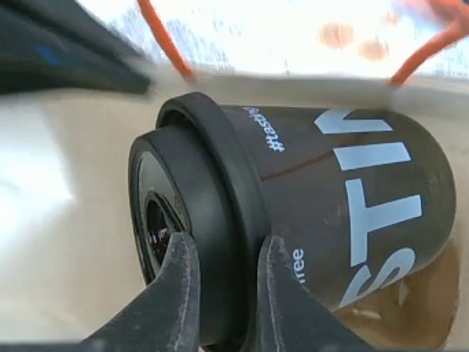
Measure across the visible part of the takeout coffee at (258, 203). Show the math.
True size ~ 11.3 cm
Edge pixels: (141, 266), (413, 120)
Size in the image = sqrt((413 - 141)**2 + (266 - 120)**2) = 309 px
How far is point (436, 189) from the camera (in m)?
0.186
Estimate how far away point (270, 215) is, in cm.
14.5
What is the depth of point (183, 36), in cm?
53.6
